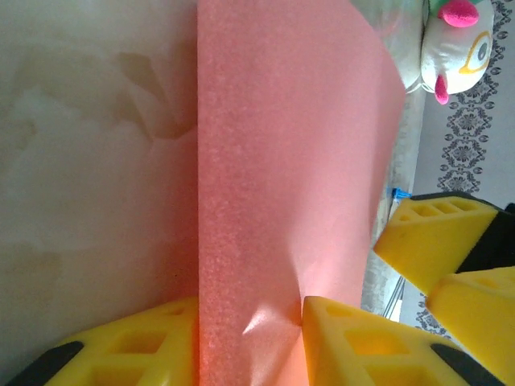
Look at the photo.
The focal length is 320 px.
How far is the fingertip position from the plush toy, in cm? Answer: 44.6
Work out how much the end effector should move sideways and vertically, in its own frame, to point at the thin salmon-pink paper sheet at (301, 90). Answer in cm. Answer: right 1.4, up 5.8
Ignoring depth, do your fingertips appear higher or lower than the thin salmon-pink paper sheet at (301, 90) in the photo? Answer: lower
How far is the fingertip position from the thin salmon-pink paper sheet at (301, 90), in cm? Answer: 6.9
